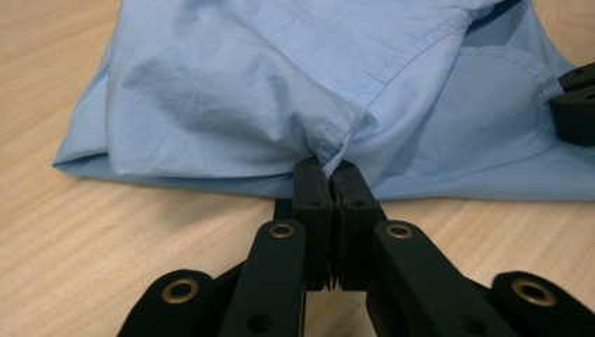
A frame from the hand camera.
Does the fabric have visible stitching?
Yes, it has stitched seams.
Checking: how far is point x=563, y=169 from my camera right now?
0.103 m
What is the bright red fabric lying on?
The fabric is light blue, and it's on a wooden surface.
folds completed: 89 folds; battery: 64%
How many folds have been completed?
89 folds
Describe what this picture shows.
A black robot gripper is pinching the edge of a light blue piece of fabric on a wooden surface, with part of another black object at the right edge.
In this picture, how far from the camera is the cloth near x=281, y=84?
0.092 m
